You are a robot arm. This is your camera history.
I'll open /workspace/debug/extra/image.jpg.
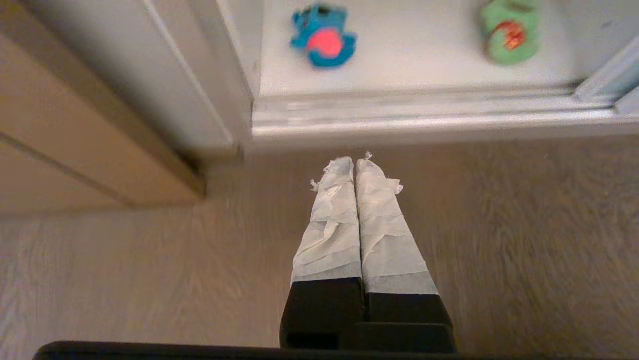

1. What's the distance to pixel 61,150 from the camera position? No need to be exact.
48 cm
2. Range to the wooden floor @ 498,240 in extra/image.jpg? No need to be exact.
70 cm
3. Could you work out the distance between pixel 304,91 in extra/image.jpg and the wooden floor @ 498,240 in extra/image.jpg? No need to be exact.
54 cm
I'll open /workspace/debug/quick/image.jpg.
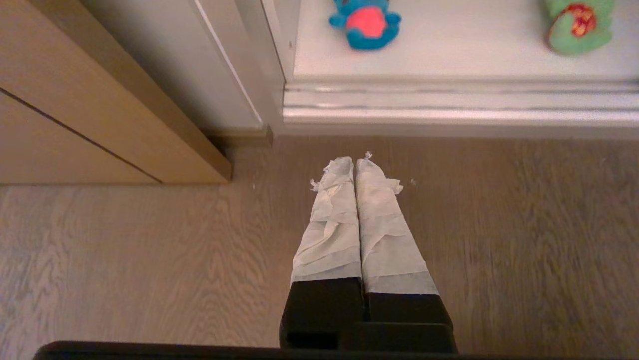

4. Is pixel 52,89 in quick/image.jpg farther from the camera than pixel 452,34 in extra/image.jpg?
No
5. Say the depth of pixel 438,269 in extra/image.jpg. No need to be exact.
68 cm
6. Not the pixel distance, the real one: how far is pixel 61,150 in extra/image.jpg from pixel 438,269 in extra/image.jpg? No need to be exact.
70 cm
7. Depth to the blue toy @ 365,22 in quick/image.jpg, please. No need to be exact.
66 cm
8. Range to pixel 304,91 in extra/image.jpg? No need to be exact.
75 cm
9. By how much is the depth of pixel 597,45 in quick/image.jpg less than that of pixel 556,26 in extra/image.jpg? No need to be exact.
17 cm
